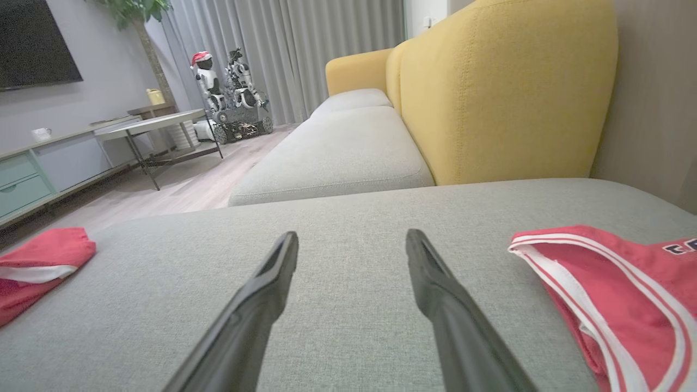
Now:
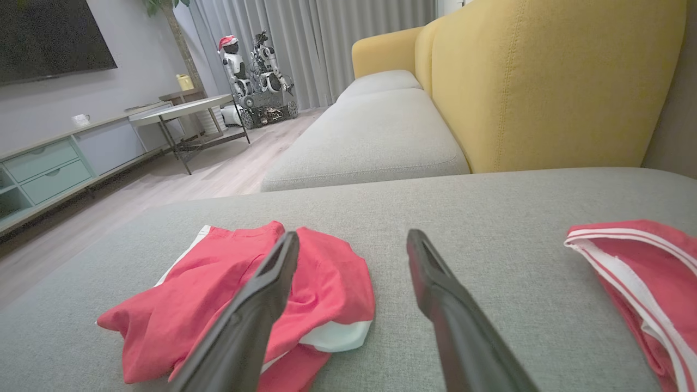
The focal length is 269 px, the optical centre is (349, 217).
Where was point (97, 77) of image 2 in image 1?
[61, 89]
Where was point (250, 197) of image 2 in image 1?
[214, 212]
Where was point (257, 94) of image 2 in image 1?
[231, 109]
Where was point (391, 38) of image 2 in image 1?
[363, 59]
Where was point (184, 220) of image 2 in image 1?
[142, 236]
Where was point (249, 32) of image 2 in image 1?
[223, 49]
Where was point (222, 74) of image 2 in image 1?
[195, 89]
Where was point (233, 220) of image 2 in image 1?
[193, 235]
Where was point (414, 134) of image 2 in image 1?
[381, 149]
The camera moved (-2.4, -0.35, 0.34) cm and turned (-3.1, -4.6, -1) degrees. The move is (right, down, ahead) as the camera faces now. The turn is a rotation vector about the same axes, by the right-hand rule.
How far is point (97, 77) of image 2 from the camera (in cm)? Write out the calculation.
Same point in image 1: (61, 89)
Lens distortion: too large to triangulate
Depth by eye ≈ 217.0 cm
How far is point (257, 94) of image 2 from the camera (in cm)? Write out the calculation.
Same point in image 1: (231, 109)
Lens distortion: small
Corrected for the turn = (231, 109) rotated by (3.1, 4.6, 1) degrees = (256, 94)
Disparity in x = 256 − 257 = -1 px, too small to triangulate
Depth by eye ≈ 320.0 cm
